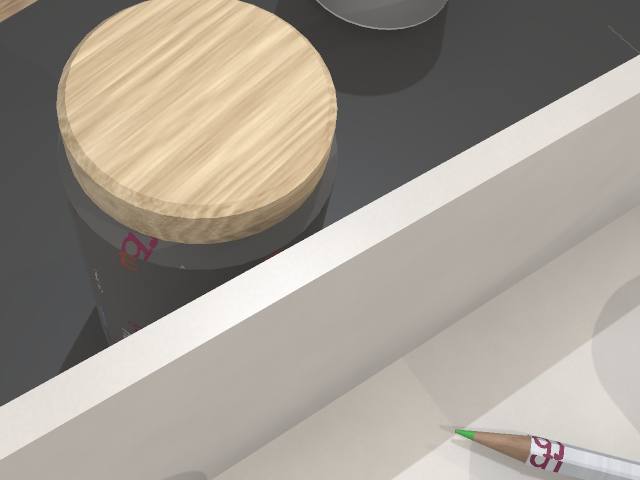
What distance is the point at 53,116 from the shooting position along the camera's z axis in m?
0.312

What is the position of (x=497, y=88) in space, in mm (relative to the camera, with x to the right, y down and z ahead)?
(72, -62, 344)

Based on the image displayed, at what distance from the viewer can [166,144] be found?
17.3 centimetres

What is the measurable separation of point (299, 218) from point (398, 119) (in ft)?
0.496

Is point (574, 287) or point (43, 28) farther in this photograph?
point (43, 28)

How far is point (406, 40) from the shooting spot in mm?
350

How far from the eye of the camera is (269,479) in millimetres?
256

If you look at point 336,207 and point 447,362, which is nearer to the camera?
point 447,362

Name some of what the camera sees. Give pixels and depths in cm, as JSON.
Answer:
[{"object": "jar", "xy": [191, 151], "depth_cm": 17.3}]

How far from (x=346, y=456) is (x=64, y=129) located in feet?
0.460

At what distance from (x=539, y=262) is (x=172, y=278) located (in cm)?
15.1

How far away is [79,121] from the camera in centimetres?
17.3

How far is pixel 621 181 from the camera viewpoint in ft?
0.863

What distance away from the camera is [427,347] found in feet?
0.928

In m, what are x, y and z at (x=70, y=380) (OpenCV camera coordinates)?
(-0.043, 0.024, 0.145)

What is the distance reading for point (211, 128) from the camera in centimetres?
17.6

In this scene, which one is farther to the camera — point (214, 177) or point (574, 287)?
point (574, 287)

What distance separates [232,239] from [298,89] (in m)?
0.036
